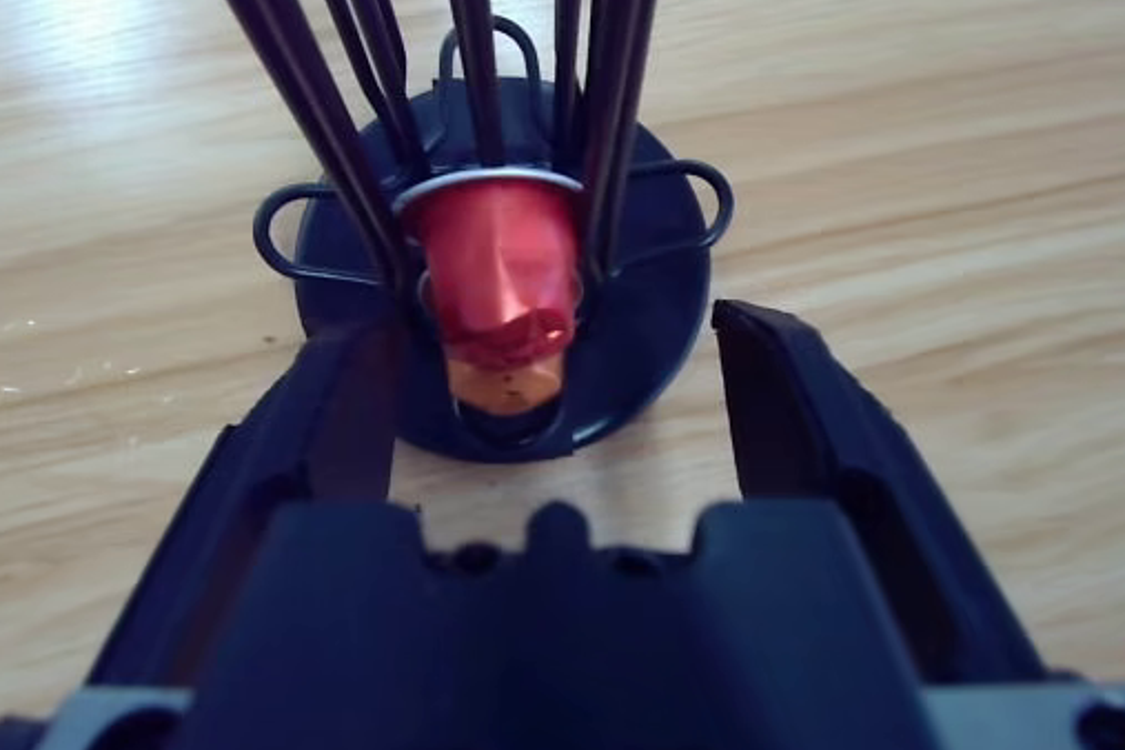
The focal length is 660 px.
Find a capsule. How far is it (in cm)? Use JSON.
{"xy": [495, 291], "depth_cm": 11.2}
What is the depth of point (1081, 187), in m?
0.196
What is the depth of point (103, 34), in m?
0.202
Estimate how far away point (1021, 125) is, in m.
0.201
